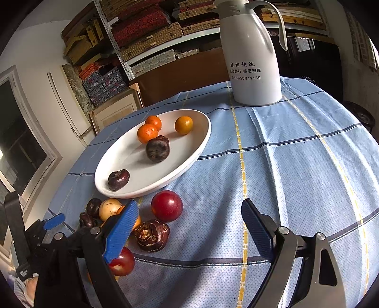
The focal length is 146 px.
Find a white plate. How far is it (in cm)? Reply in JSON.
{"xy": [189, 164], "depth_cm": 19.2}
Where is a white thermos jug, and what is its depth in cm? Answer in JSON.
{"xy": [251, 59], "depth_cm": 24.2}
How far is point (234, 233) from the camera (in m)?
0.14
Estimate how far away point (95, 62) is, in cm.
101.9
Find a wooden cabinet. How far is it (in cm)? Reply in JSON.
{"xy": [114, 111], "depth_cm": 117.3}
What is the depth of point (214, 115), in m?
0.34
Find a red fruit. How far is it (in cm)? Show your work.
Position in the image: (167, 205)
Edges: (152, 213), (182, 199)
Span in the image = √((182 − 152)² + (213 − 199)²) = 33 px
Real span ≈ 3.9 cm
Depth = focal length × real span ÷ span in the image = 146 × 3.9 ÷ 33 = 17.3 cm
